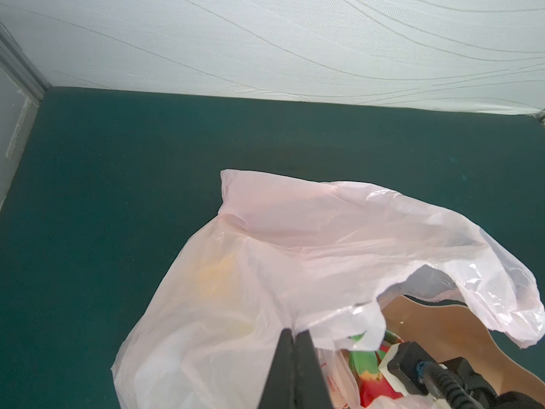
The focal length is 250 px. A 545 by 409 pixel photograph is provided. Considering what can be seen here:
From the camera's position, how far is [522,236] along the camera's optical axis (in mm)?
454

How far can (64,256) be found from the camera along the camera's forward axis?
395 millimetres

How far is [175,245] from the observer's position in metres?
0.411

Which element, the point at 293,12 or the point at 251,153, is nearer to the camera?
the point at 293,12

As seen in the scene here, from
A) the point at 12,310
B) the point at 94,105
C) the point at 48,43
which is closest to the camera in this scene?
the point at 12,310

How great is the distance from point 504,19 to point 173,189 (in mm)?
633

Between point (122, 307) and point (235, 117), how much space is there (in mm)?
359

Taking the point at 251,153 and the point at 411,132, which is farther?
the point at 411,132

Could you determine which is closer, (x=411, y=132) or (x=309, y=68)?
(x=309, y=68)

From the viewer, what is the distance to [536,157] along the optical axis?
0.537 metres

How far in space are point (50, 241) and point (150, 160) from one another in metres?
0.179

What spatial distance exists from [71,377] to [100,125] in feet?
1.226

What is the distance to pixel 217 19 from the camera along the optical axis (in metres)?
0.405

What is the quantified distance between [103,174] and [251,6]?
35.2 centimetres

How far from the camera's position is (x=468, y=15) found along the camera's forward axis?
39.0 centimetres

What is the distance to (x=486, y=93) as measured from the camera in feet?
1.726

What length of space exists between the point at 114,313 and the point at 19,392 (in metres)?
0.117

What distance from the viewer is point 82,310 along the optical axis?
369 mm

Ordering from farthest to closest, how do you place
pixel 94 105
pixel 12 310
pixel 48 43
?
pixel 94 105
pixel 48 43
pixel 12 310

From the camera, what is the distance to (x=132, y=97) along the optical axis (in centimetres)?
51.9

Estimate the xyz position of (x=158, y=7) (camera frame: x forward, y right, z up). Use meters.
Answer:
(0.387, -0.168, 0.274)

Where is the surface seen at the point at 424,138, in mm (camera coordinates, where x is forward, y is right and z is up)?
(531, 340, 138)

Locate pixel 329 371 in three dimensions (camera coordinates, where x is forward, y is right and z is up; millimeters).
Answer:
(323, 75, -204)
